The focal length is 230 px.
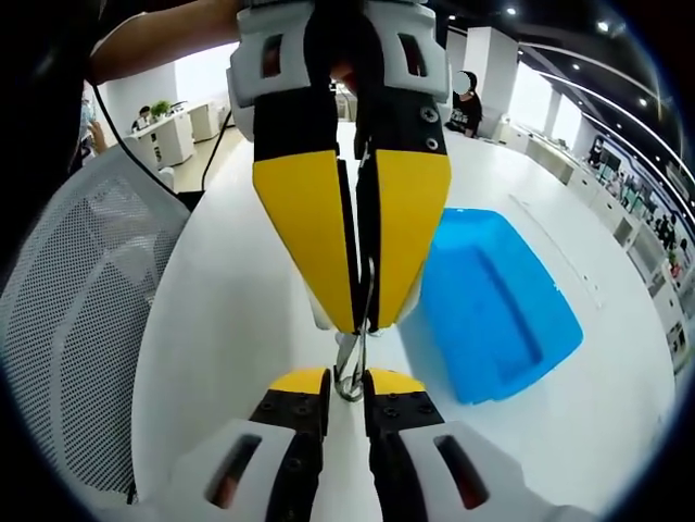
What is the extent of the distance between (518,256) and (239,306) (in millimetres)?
268

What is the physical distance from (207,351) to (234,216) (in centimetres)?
17.9

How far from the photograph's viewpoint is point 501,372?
0.467ft

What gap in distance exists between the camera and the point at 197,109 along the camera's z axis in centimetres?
236.9

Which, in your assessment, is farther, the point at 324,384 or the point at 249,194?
the point at 249,194

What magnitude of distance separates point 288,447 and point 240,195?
1.080 feet

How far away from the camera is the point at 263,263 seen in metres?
0.212

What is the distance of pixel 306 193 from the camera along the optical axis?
5.0 centimetres

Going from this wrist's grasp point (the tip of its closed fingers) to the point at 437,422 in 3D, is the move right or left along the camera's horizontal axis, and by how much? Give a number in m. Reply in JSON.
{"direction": "right", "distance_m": 0.024}

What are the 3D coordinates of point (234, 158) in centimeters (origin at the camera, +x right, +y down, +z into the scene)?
(-24.7, -23.2, 41.1)

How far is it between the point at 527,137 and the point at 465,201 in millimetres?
2977

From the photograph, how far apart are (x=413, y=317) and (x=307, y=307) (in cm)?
8.7

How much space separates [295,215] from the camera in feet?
0.169

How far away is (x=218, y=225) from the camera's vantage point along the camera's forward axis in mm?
250

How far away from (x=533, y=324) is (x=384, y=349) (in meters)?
0.150

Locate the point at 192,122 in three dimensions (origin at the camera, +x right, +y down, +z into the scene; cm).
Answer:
(-250.6, -230.6, 250.0)

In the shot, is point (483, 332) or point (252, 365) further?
point (483, 332)

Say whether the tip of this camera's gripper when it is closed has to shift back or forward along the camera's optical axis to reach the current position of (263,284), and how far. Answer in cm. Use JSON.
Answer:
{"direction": "forward", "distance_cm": 7.0}

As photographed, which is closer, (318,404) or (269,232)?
(318,404)

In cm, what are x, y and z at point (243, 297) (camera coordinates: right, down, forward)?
(-9.2, 2.7, 18.4)

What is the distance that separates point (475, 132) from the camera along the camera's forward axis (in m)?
1.592

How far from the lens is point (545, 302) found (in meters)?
0.150

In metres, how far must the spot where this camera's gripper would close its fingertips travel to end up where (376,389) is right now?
0.045

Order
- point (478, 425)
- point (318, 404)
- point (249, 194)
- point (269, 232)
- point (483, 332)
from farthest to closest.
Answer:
point (249, 194) > point (269, 232) > point (483, 332) > point (478, 425) > point (318, 404)

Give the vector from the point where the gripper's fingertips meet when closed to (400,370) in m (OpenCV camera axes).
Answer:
(0.033, 0.013, 0.025)

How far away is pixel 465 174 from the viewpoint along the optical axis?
1.330ft

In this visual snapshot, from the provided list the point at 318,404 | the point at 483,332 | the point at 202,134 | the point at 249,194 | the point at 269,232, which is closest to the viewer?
the point at 318,404
